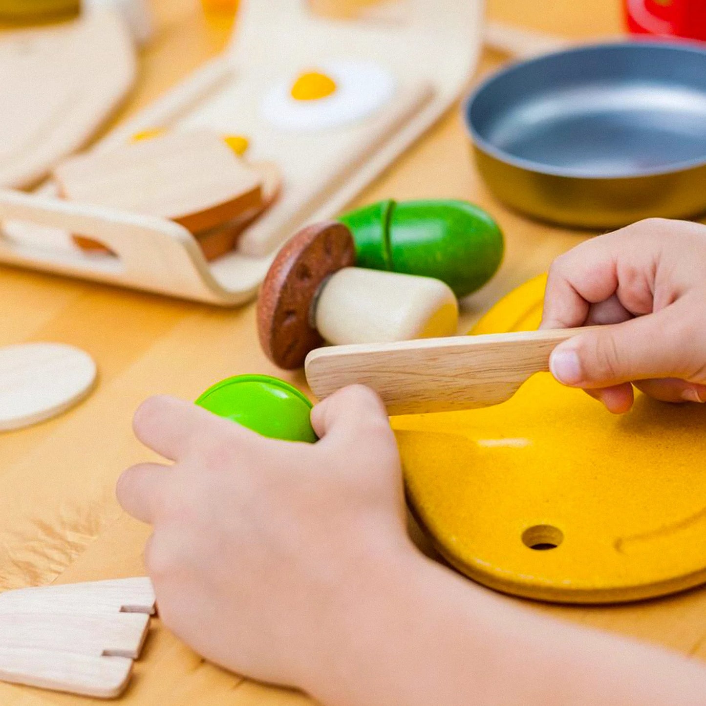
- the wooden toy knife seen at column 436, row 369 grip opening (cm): 2
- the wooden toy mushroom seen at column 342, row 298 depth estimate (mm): 478
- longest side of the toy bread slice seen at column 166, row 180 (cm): 8
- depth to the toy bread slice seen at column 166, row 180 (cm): 56
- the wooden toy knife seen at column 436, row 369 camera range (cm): 43
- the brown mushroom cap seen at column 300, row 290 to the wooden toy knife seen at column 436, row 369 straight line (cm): 7
